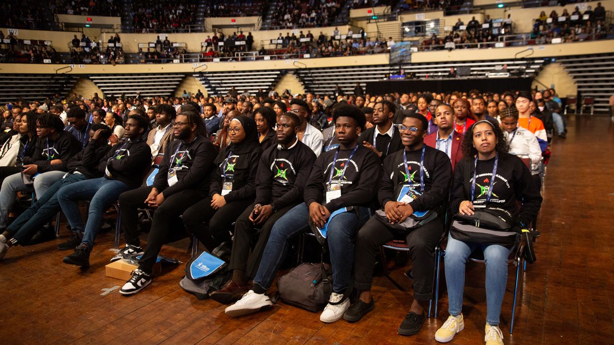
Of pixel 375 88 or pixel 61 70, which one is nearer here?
pixel 375 88

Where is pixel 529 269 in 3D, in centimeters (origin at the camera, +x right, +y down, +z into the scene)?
(187, 81, 365)

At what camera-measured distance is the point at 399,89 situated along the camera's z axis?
17453mm

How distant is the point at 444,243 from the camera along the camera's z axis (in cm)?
303

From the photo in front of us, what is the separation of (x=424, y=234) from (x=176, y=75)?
24208 mm

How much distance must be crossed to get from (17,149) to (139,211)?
2.23 meters

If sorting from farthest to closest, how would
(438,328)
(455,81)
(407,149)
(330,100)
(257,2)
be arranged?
(257,2) > (455,81) > (330,100) > (407,149) > (438,328)

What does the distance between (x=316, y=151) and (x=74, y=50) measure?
24.7 meters

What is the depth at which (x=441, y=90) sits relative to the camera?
1644cm

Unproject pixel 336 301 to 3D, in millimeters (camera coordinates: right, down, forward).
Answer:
(201, 897, 3016)

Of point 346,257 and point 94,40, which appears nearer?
point 346,257

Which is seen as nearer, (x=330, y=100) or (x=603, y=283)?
(x=603, y=283)

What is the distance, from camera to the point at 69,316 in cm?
312

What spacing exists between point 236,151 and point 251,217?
811 millimetres

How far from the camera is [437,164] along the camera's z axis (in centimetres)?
320

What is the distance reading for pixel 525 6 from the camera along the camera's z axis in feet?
70.3

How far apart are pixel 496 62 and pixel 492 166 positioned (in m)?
18.5

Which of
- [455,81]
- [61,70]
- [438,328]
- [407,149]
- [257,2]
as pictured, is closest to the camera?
[438,328]

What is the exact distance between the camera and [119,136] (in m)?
6.51

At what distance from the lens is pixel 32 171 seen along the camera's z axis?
5.04 m

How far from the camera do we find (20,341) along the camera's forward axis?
9.25ft

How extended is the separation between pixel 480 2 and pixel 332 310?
23.8m

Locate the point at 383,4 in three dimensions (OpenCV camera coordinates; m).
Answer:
(4.36, -9.64, 24.94)
